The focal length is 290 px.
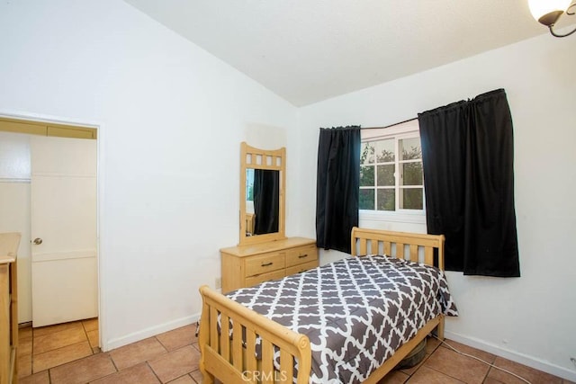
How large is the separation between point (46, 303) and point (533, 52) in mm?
4773

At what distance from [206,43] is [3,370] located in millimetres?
2857

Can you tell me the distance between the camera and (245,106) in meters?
3.35

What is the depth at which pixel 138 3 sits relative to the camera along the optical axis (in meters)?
2.47

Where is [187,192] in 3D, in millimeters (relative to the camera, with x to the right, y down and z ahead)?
(-1004, 0, 2885)

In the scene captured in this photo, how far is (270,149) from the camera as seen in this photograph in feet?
11.8

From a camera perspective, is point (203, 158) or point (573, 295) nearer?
point (573, 295)

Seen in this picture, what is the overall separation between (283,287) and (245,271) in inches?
32.0

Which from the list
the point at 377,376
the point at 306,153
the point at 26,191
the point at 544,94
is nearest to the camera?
the point at 377,376

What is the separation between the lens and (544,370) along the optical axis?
210cm

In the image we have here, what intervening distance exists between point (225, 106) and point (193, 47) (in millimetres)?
643

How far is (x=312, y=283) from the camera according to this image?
88.1 inches

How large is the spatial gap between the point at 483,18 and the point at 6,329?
11.4 ft

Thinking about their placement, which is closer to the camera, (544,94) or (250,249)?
(544,94)

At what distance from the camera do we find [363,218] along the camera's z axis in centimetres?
321

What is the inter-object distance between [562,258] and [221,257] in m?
2.89

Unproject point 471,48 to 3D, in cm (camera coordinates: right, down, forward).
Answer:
(149, -117, 234)

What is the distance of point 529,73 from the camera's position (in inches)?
85.6

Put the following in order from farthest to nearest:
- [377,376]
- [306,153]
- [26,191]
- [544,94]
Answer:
1. [306,153]
2. [26,191]
3. [544,94]
4. [377,376]

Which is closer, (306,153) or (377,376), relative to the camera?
(377,376)

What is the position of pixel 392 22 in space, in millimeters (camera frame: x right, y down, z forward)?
(801, -1300, 2203)

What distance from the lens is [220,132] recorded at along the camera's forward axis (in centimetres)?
313

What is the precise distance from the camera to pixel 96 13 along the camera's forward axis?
2.35 m
